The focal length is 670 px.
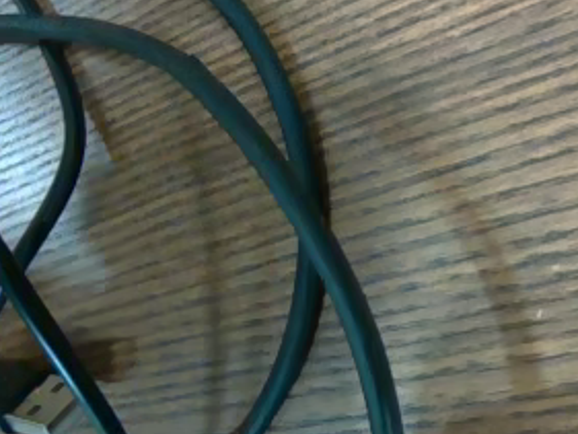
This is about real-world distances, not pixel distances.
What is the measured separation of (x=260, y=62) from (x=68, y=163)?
0.145 feet

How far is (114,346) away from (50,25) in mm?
60

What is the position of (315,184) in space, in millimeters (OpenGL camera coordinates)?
(5, 5, -106)

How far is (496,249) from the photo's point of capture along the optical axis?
0.094 meters

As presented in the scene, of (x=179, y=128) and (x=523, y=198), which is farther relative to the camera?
(x=179, y=128)

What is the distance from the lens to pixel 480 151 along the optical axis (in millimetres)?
93

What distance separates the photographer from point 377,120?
0.101 meters

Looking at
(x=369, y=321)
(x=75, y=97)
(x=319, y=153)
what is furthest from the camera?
(x=75, y=97)

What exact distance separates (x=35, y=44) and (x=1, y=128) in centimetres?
2.0

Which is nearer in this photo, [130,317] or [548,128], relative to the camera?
[548,128]

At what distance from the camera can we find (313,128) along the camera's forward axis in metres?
0.107

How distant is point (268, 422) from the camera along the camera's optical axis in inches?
4.53

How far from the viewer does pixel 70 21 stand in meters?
0.125

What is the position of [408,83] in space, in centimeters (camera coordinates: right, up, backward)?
(1.8, 2.0, -9.8)

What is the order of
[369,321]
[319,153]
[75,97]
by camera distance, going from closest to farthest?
1. [369,321]
2. [319,153]
3. [75,97]

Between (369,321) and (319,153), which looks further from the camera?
(319,153)

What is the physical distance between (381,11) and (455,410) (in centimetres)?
6.1

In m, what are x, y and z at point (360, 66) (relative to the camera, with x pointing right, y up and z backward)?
(0.011, 0.022, -0.102)

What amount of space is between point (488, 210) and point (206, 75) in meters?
0.049

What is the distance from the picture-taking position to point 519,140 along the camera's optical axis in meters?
0.090

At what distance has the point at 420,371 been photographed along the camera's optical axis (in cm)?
10.2

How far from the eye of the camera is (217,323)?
12.1 centimetres
